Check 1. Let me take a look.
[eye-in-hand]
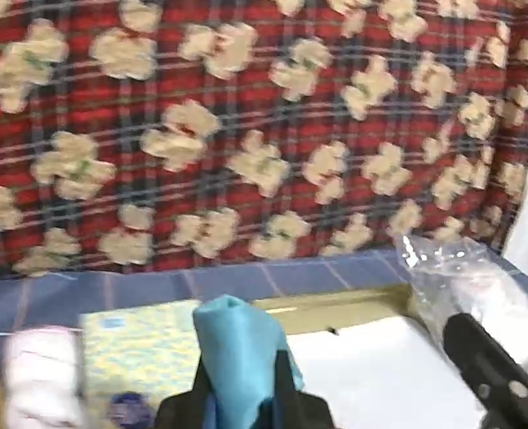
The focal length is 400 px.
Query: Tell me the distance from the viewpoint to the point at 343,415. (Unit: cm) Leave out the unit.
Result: 25.7
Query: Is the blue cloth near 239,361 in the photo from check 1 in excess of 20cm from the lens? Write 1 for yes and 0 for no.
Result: 0
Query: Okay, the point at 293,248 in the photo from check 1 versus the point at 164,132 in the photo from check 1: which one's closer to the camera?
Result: point at 164,132 in the photo from check 1
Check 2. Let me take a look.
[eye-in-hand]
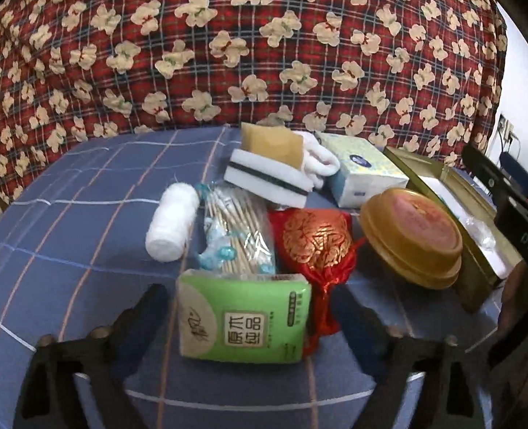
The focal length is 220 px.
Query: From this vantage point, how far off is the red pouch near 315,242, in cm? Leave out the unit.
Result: 15.5
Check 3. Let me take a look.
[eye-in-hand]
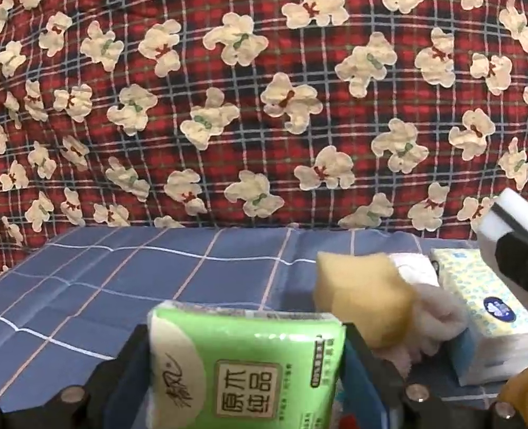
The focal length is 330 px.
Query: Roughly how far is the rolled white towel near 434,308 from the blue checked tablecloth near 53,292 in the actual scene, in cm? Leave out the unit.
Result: 36.7
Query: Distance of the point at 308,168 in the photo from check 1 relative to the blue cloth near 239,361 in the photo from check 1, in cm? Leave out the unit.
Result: 39.9
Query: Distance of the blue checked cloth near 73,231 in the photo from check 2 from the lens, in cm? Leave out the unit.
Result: 17.2
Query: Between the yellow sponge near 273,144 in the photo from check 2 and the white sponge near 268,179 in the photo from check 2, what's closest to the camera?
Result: white sponge
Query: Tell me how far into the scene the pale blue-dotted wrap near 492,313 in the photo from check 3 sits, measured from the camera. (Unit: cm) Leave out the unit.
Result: 17.4
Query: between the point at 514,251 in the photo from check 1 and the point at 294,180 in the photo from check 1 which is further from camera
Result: point at 514,251 in the photo from check 1
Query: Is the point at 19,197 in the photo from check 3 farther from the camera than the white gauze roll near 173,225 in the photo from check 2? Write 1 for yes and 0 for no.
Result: 1
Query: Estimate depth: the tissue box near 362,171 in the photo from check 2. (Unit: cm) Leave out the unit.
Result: 22.5
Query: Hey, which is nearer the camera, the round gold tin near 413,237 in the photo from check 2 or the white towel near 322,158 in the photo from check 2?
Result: round gold tin
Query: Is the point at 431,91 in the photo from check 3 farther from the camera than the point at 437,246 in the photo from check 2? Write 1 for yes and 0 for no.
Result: 1
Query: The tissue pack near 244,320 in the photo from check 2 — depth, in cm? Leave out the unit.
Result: 9.8
